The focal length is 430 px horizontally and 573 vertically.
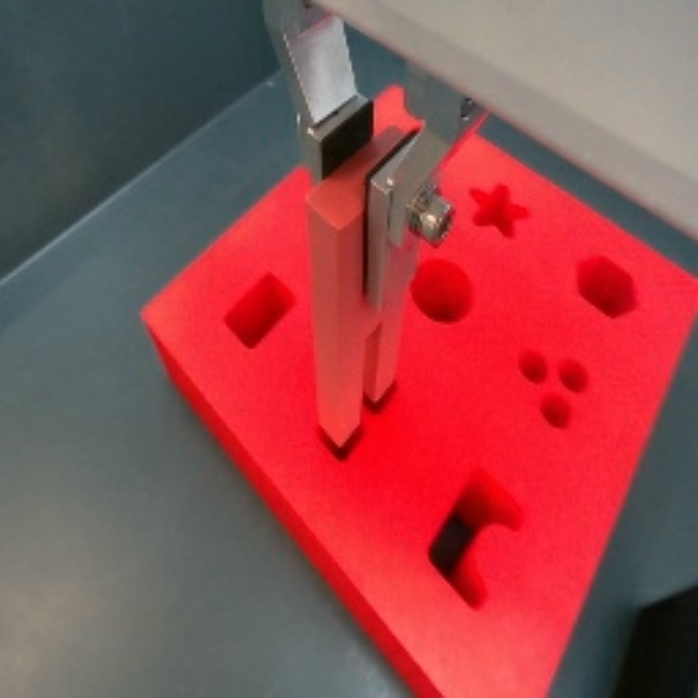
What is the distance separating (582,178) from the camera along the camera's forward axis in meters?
0.360

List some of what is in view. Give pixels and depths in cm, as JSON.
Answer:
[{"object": "peg", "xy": [353, 317], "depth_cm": 14.7}]

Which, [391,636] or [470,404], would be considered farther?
[470,404]

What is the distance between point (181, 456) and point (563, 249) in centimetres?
24.4

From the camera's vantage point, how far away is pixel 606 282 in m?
0.256

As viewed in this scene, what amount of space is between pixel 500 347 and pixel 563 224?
0.088m

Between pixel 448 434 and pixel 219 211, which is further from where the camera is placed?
pixel 219 211

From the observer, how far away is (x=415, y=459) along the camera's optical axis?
195 mm

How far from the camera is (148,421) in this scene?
25.7cm

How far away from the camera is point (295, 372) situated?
0.214m

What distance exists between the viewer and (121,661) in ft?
0.662

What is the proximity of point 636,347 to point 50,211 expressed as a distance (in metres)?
0.388

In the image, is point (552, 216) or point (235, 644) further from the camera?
point (552, 216)

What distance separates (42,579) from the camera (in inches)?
8.54

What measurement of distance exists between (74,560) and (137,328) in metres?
0.114

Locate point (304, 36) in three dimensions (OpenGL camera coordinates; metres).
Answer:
(-0.010, 0.062, -0.112)

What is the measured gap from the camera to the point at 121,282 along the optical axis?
304 millimetres

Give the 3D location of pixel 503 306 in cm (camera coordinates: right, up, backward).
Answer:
(8.9, 1.7, -23.3)
